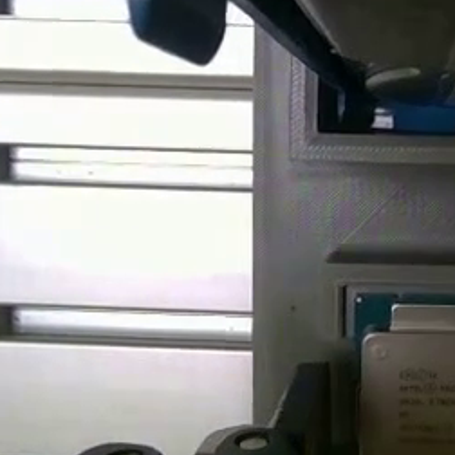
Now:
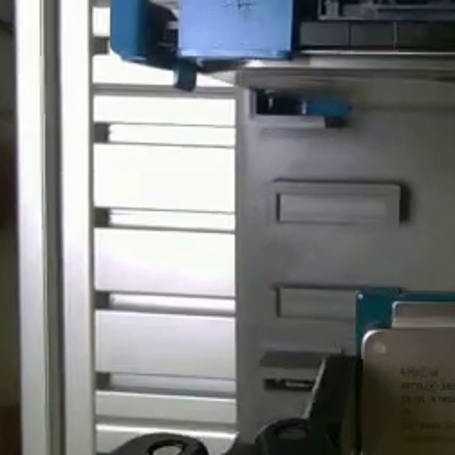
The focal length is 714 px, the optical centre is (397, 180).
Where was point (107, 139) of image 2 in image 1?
[6, 176]
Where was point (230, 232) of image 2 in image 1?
[240, 347]
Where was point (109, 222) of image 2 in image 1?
[13, 329]
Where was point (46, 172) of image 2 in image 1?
out of view
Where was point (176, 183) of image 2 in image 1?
[137, 257]
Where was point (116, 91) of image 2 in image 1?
[22, 84]
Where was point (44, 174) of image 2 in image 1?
out of view
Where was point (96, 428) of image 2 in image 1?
out of view
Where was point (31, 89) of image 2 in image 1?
out of view
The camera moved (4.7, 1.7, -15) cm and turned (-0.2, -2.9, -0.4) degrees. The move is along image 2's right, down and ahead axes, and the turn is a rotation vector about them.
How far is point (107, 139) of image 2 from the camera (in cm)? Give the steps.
Match in image 1: (6, 176)
Lens distortion: small
Without the rotation = (6, 176) rotated by (0.2, 2.9, 0.4) degrees = (52, 171)
Parallax in x = 52 − 107 = -55 px
Pixels from centre = 52 − 397 = -345 px
Depth = (focal length × move right − pixels from centre × move ahead) ÷ parallax = (714 × 4.7 − (-345) × (-15)) ÷ (-55) = (3355.8 − 5175) ÷ (-55) = -1819.2 ÷ (-55) = 33.1 cm
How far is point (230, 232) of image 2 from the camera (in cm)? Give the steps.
Match in image 1: (240, 347)
Lens distortion: small
Without the rotation = (240, 347) rotated by (0.2, 2.9, 0.4) degrees = (276, 342)
Parallax in y = 342 − 232 = 110 px
Pixels from centre = 342 − 180 = 162 px
Depth = (focal length × move down − pixels from centre × move ahead) ÷ parallax = (714 × 1.7 − 162 × (-15)) ÷ 110 = (1213.8 − (-2430)) ÷ 110 = 3643.8 ÷ 110 = 33.1 cm
